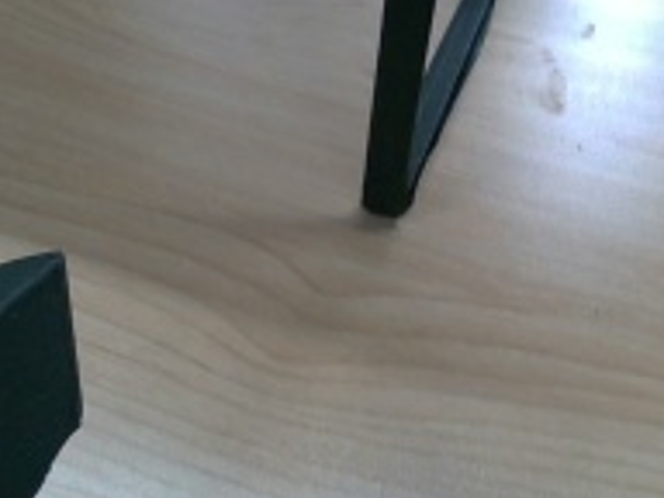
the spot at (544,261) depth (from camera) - 22.2 cm
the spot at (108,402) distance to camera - 18.0 cm
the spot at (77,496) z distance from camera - 16.4 cm
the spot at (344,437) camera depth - 17.8 cm
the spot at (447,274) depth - 21.6 cm
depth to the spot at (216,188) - 23.5 cm
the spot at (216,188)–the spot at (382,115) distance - 6.1 cm
